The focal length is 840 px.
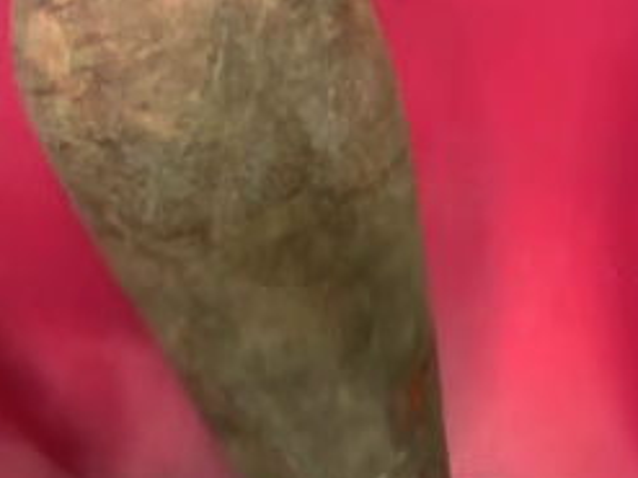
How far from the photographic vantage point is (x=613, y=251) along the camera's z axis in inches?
4.75

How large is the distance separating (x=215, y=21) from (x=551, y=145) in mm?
57

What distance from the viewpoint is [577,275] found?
12.0 cm

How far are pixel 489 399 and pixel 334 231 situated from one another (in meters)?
0.051

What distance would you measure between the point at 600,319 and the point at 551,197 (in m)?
0.022

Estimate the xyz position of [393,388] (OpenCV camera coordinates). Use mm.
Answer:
(9, 17, 97)

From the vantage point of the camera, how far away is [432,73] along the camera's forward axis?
0.105 metres

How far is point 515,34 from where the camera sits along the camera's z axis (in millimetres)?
107

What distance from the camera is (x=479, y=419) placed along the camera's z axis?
0.123 m

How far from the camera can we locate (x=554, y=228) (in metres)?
0.117

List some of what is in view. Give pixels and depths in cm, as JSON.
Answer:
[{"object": "brown sausage-like scrap", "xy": [251, 233], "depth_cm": 8.2}]

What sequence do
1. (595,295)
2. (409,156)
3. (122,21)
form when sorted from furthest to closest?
1. (595,295)
2. (409,156)
3. (122,21)

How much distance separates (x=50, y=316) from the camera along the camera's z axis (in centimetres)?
10.0

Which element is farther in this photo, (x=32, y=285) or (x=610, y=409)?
(x=610, y=409)

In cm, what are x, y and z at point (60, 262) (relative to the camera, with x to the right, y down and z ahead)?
(-3.0, 0.3, 9.8)

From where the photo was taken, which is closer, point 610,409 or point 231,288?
point 231,288

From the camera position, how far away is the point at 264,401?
93 millimetres

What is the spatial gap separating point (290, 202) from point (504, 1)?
0.044 m
